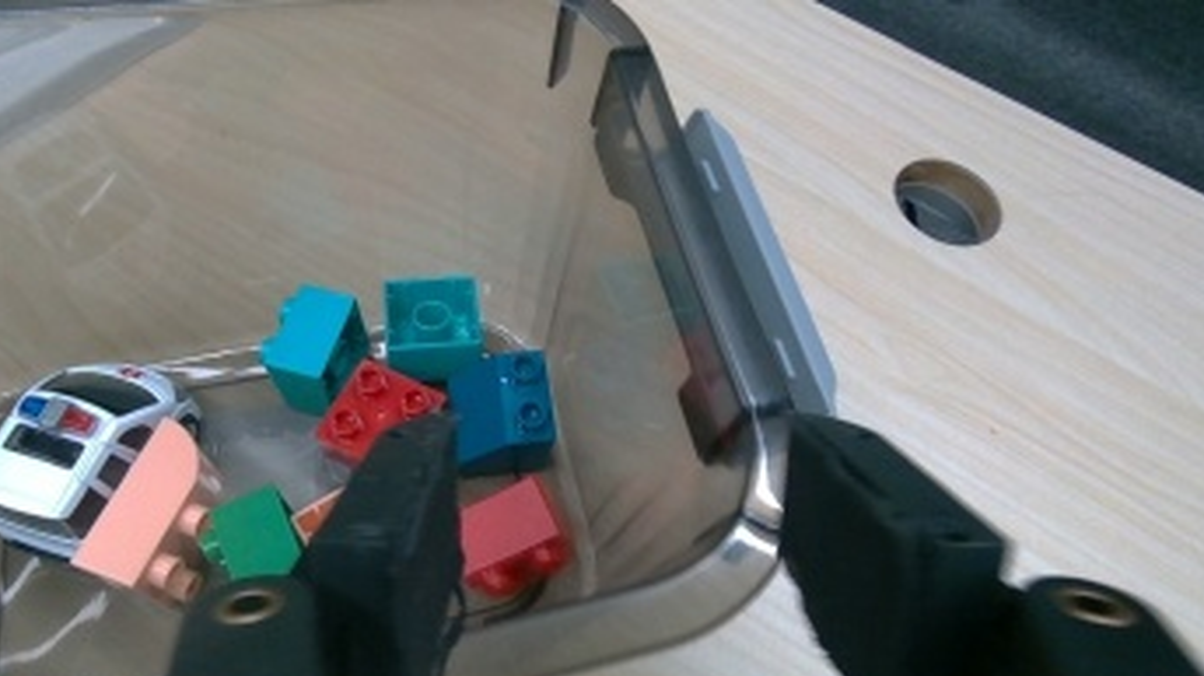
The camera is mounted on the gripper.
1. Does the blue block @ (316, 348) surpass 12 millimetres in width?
Yep
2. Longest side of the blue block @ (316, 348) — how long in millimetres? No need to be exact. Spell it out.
Thirty-seven millimetres
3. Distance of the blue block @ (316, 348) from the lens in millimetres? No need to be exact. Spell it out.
Two hundred forty millimetres
